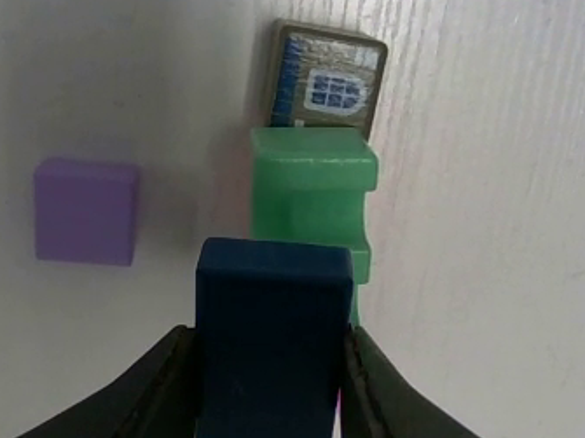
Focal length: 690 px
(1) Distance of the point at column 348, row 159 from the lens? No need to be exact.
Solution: 17 centimeters.
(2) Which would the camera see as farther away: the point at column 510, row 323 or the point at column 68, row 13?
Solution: The point at column 510, row 323.
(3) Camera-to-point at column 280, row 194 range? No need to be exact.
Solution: 17 centimeters.
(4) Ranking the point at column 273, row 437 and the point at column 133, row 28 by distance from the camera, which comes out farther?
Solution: The point at column 133, row 28.
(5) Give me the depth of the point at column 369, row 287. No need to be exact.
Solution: 24 centimeters.
